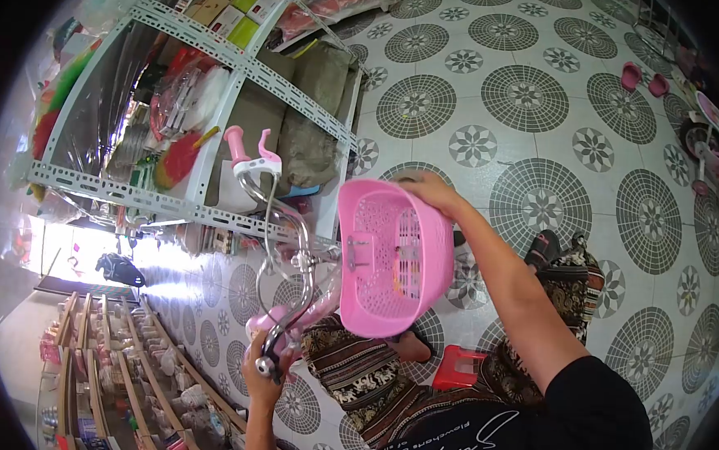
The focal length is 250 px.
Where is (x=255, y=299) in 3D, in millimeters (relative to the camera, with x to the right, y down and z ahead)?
(-616, 427, 1351)

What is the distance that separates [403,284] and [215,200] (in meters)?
0.643

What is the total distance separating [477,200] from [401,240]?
451 mm

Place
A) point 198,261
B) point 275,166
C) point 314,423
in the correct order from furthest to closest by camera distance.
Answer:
point 198,261
point 314,423
point 275,166

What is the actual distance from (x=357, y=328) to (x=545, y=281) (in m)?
0.330

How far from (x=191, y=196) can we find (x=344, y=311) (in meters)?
0.487

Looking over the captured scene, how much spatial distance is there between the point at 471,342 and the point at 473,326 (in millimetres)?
56

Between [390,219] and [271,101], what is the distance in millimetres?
732

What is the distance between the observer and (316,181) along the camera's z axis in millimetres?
948

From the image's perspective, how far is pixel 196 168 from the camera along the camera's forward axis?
0.579 meters

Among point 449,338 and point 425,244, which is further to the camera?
point 449,338

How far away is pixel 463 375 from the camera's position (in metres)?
0.521

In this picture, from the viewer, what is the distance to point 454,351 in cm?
69.2

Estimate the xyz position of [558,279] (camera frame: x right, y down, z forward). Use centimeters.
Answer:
(30.6, 7.6, 29.2)

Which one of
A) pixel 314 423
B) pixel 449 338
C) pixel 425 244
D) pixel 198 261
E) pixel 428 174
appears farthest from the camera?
pixel 198 261

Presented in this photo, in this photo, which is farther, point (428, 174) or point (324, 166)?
point (324, 166)

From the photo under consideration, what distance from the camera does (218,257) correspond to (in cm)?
168.7

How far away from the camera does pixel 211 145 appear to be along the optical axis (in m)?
0.558

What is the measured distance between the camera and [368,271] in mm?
498

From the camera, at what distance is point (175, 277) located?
223.1 cm

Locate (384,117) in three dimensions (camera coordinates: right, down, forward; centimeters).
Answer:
(11.7, -51.3, 111.9)

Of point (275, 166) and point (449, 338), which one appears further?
point (449, 338)

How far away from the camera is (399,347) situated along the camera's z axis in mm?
745
